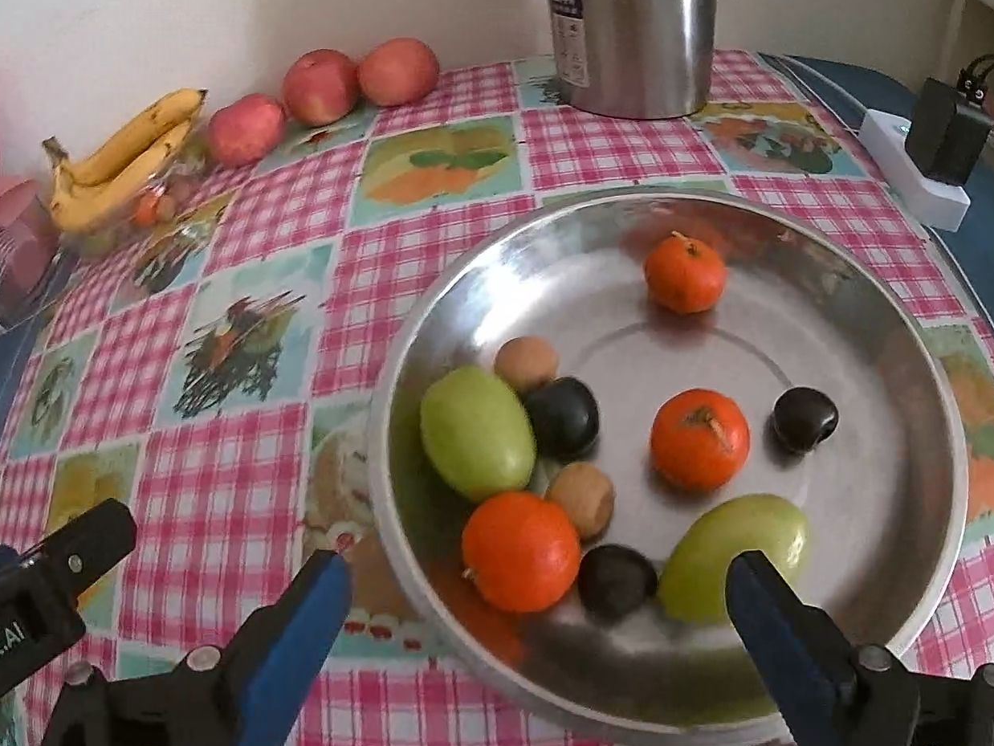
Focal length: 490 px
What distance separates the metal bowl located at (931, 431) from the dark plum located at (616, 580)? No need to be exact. Roughly 14 centimeters.
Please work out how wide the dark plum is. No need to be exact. Roughly 3 centimeters.
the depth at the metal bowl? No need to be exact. Roughly 15 centimeters.
